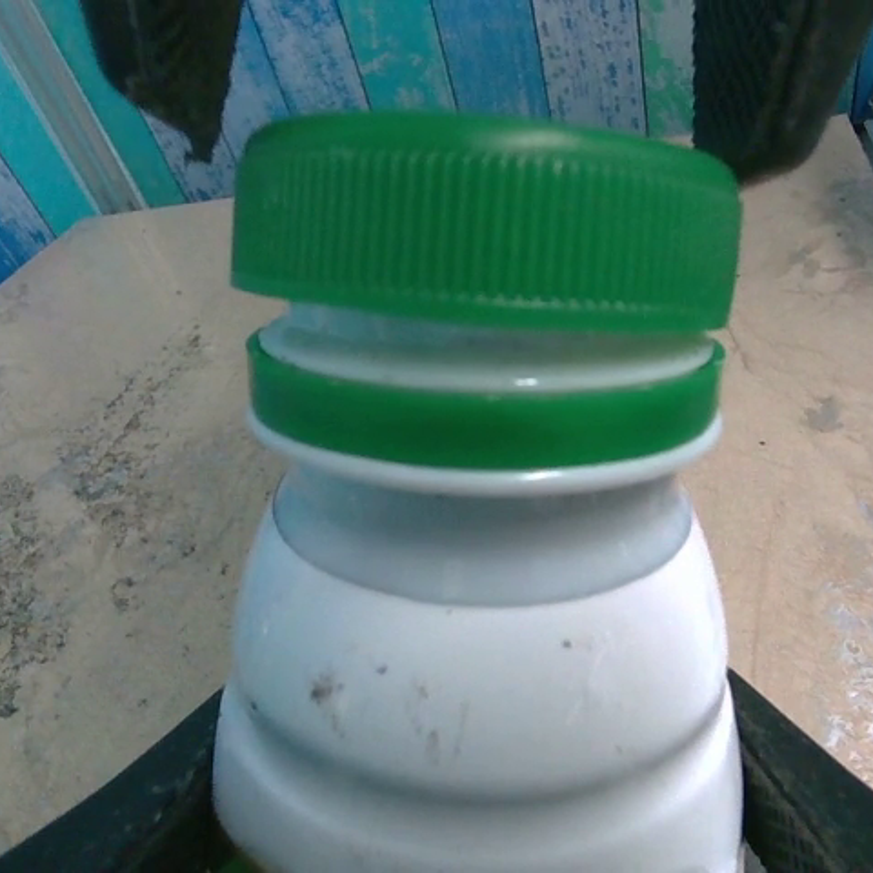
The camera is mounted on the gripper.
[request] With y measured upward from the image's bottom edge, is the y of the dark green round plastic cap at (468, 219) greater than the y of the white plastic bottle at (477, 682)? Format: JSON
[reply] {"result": "yes"}
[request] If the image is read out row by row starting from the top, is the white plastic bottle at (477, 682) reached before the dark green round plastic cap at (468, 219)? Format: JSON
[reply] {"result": "no"}
